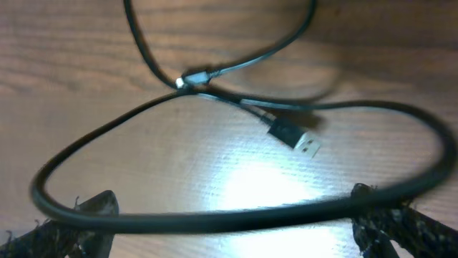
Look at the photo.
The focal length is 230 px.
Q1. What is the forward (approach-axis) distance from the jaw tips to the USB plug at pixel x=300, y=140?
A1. Roughly 0.072 m

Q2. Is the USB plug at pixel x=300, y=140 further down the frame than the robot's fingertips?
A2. No

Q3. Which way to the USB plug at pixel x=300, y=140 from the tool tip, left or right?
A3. Right

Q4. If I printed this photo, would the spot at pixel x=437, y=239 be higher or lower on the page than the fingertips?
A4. Lower

